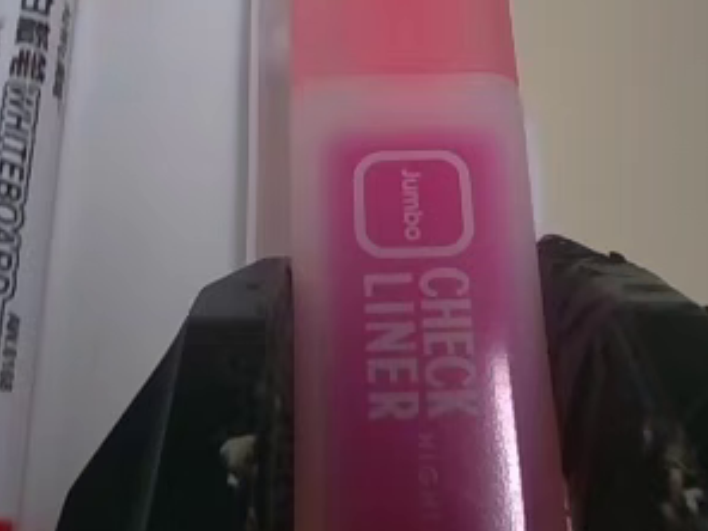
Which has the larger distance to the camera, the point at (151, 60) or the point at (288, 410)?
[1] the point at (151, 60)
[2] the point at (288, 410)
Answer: 1
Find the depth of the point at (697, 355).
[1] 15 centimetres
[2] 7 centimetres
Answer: 2
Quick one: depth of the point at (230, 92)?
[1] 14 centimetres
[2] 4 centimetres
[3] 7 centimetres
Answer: 1
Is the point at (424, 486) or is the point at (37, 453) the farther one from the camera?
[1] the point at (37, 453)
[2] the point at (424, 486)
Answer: 1
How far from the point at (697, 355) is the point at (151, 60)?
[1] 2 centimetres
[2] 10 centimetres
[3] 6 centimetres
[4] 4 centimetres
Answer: 2
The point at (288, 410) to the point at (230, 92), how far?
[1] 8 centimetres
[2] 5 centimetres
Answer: 1
